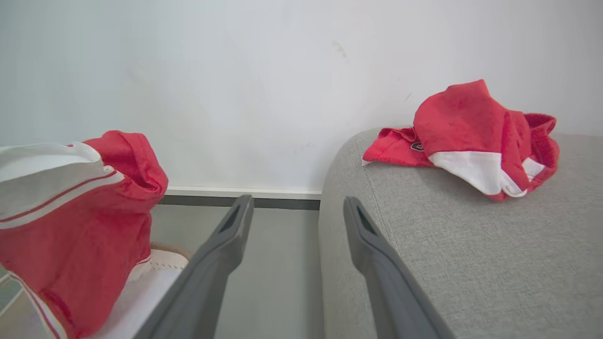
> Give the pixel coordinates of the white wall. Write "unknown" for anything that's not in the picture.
[264, 94]
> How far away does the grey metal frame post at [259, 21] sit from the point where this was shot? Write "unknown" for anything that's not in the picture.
unknown
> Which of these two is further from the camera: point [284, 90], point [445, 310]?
point [284, 90]
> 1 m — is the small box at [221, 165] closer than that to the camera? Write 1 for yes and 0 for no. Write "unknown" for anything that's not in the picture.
unknown
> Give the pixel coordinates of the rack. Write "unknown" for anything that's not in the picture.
unknown
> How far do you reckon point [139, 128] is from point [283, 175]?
0.366 m
